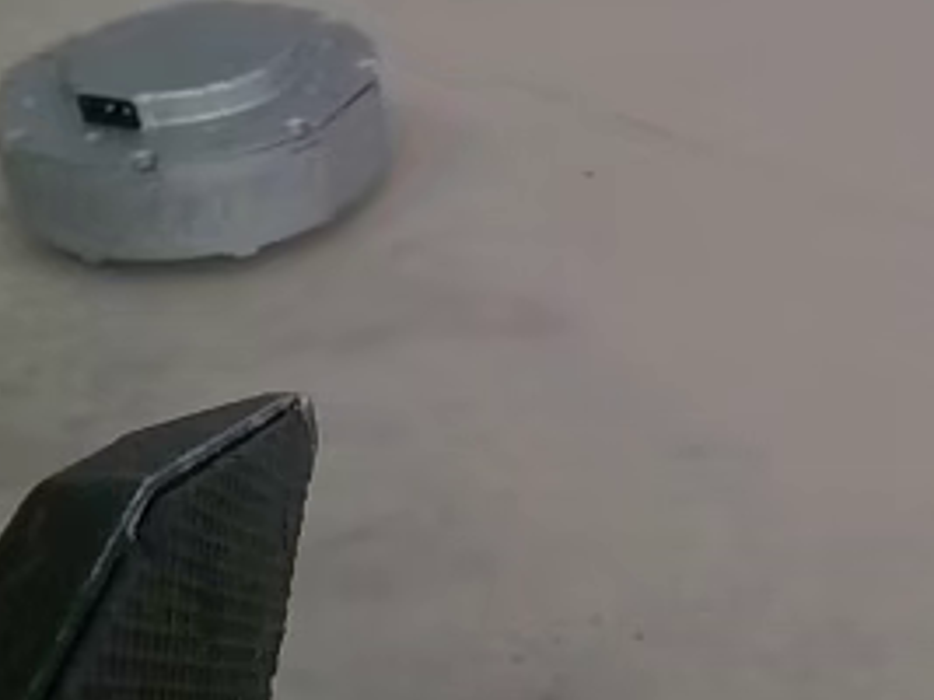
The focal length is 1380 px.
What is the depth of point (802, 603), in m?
0.225
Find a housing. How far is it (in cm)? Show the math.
Location: (190, 131)
Opposite edges: (1, 165), (384, 101)
Size in pixels = sqrt((384 - 1)^2 + (165 - 101)^2) = 388 px
Actual size: about 8.6 cm
Depth = focal length * actual size / size in pixels = 1380 * 8.6 / 388 = 30.6 cm
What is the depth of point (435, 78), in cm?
40.4
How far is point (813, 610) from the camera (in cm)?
22.4
